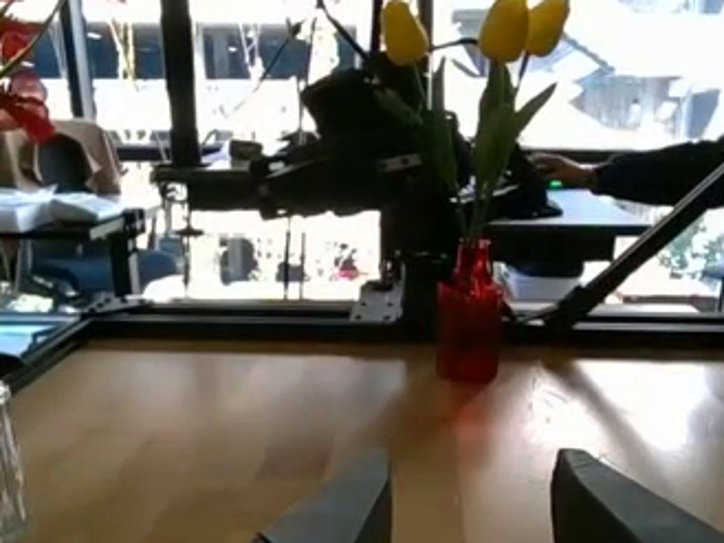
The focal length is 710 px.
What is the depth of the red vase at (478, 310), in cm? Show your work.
Physical size ≈ 5.9 cm
Endpoints: (438, 309), (502, 311)
Size in the image = sqrt((502 - 438)^2 + (311 - 309)^2) = 64 px
Depth = focal length * physical size / size in the image = 710 * 5.9 / 64 = 65.5 cm
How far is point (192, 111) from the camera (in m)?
1.082
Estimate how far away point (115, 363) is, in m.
0.684
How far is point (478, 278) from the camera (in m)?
0.668
